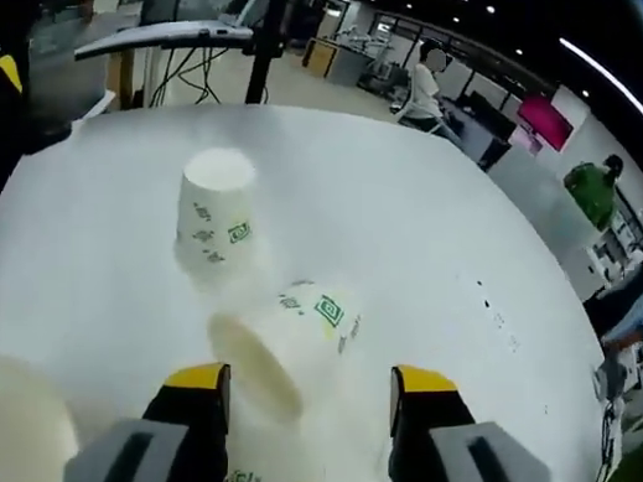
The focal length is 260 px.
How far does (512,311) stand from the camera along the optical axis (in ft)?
1.051

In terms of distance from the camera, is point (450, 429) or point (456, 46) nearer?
point (450, 429)

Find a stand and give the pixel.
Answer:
(266, 53)

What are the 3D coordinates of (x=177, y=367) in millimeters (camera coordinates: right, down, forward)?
(-95, 85, 141)

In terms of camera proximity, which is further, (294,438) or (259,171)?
(259,171)

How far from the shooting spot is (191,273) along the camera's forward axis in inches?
7.55

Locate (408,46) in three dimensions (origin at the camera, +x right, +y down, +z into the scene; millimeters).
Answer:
(1741, -3765, 3842)

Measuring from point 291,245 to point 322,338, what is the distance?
0.430 ft

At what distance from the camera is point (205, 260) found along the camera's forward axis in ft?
0.593

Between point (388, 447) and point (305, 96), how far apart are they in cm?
345.1

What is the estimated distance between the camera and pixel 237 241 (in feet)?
0.584

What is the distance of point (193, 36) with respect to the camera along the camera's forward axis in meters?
0.244

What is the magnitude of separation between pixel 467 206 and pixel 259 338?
0.531 meters

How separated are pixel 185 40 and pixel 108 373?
15.46 inches

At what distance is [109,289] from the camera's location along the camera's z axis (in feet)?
0.497

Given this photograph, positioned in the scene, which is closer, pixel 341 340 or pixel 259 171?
pixel 341 340

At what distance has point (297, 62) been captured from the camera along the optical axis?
4.526 meters

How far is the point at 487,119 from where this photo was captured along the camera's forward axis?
2.894m
